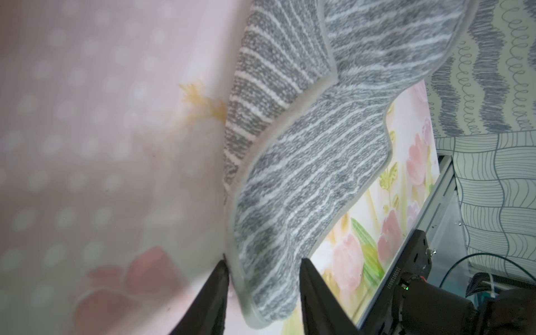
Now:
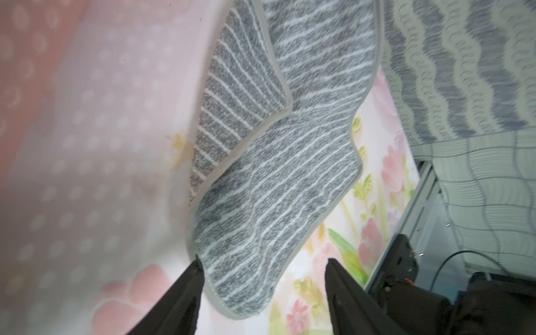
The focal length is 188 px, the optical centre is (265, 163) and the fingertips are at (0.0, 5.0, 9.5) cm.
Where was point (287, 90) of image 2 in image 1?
[332, 57]
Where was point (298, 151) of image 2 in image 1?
[330, 126]
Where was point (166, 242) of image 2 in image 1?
[176, 221]
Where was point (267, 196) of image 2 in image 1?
[293, 176]
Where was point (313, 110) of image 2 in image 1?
[355, 90]
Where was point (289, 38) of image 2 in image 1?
out of view
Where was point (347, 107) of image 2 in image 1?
[395, 87]
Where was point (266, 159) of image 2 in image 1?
[295, 132]
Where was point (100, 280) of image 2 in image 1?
[86, 266]
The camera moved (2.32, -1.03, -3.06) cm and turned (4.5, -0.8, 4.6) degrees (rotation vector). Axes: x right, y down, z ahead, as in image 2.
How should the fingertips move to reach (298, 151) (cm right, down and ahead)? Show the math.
In image 1: (330, 126)
Lens distortion: small
Without the rotation = (330, 126) rotated by (-4.5, 0.8, -4.6) degrees = (329, 136)
Shift in x = 329 - 298 = 31 px
Pixels from centre = 329 - 265 = 64 px
Depth = (focal length * move right - pixels from centre * move ahead) / shift = (188 * 2.32 - 64 * (-3.06)) / 31 = (436.16 - (-195.84)) / 31 = 632 / 31 = 20.4 cm
Right of the camera = (x - centre x) * depth / focal length = (298 - 265) * 20.4 / 188 = 3.6 cm
Down from the camera = (y - centre y) * depth / focal length = (151 - 163) * 20.4 / 188 = -1.3 cm
Offset = (right, down, depth) - fingertips = (3.6, -1.3, 20.4) - (0.0, 5.0, 9.5) = (3.6, -6.3, 10.9) cm
Would the fingertips close on that exact spot? no
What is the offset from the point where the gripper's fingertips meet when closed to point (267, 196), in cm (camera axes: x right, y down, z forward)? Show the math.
In image 1: (293, 176)
Lens distortion: small
Without the rotation = (293, 176) rotated by (-4.5, 0.8, -4.6) degrees = (297, 189)
Shift in x = 297 - 267 = 30 px
Pixels from centre = 297 - 265 = 32 px
Depth = (focal length * move right - pixels from centre * move ahead) / shift = (188 * 2.32 - 32 * (-3.06)) / 30 = (436.16 - (-97.92)) / 30 = 534.08 / 30 = 17.8 cm
Right of the camera ~ 0.2 cm
Down from the camera ~ 2.9 cm
Offset = (right, down, depth) - fingertips = (0.2, 2.9, 17.8) - (0.0, 5.0, 9.5) = (0.2, -2.1, 8.3) cm
Would the fingertips close on that exact spot? no
